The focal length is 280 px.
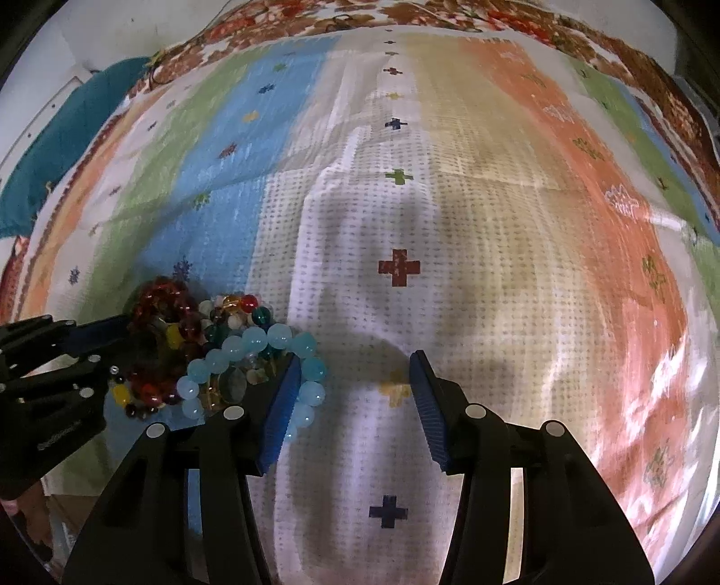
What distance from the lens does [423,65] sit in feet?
0.720

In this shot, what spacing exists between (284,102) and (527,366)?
28.4 centimetres

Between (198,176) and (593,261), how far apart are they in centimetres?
29.2

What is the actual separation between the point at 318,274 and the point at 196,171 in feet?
0.540

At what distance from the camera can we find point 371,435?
104 mm

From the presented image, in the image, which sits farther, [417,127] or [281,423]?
[417,127]

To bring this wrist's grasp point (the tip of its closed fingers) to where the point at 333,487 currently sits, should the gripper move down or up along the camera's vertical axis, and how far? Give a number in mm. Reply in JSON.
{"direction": "down", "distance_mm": 45}

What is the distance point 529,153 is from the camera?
0.152m

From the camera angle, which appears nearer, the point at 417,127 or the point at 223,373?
the point at 223,373

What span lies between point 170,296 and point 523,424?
19.1cm

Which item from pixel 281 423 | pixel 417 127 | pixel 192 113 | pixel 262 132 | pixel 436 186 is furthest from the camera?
pixel 192 113

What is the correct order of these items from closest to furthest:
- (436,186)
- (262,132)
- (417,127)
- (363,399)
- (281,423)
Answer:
(281,423) < (363,399) < (436,186) < (417,127) < (262,132)

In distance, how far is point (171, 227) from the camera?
0.558ft

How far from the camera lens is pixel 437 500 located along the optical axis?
0.290ft

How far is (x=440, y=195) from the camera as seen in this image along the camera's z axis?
14.2 cm

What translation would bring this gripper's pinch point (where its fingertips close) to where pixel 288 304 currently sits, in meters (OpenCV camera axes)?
(-0.035, -0.031, 0.001)

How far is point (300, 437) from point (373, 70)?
0.319 metres

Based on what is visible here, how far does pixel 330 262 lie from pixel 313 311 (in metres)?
0.026

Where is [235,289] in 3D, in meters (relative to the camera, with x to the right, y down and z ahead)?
(-0.068, -0.003, 0.140)

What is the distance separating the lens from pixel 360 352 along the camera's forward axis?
118 millimetres

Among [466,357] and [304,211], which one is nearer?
[466,357]

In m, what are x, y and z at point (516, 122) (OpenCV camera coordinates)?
(0.129, -0.141, 0.168)

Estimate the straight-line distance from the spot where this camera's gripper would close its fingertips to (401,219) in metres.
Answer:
0.079

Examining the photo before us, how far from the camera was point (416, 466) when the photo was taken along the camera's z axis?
0.097m

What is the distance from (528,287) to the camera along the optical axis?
0.388 ft

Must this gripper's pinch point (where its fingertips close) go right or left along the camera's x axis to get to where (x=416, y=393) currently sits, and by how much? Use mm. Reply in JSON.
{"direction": "right", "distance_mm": 21}

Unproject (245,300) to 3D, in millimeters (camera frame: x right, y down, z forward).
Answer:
(-56, 3, 130)
